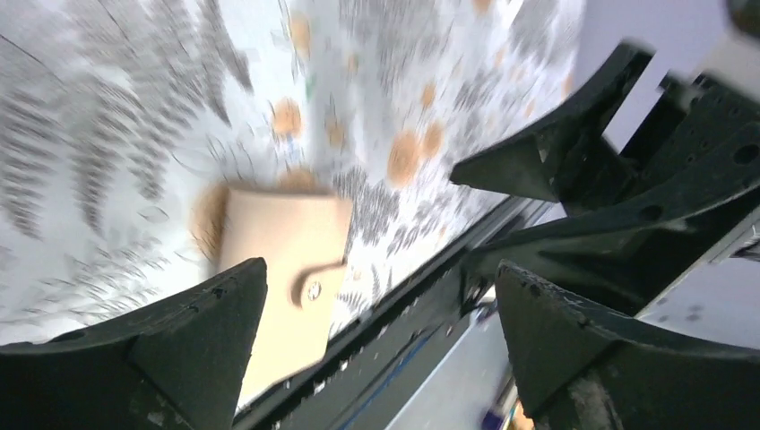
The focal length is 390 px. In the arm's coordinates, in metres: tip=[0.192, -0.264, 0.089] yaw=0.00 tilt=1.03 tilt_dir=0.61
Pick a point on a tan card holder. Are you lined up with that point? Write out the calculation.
Tan card holder: at (286, 227)
Spot straight below the gripper: (257, 225)
Gap right in the picture ≈ 0.014 m
Gap up in the picture ≈ -0.005 m
Picture right, in the arm's axes = (cos(yaw), sin(yaw)) = (cos(0.00), sin(0.00)) = (1.000, 0.000)
Picture up, in the arm's axes = (-sin(yaw), cos(yaw)) = (0.000, 1.000)
Move = gap right × picture right + gap up × picture up = 0.014 × (1.000, 0.000) + (-0.005) × (0.000, 1.000) = (0.014, -0.005) m
Target = tip + move = (0.192, -0.264) + (0.014, -0.005) = (0.206, -0.269) m
Length of the move = √(0.014² + (-0.005)²) = 0.015 m
Lined up (within 0.02 m)? 0.015 < 0.02, so yes
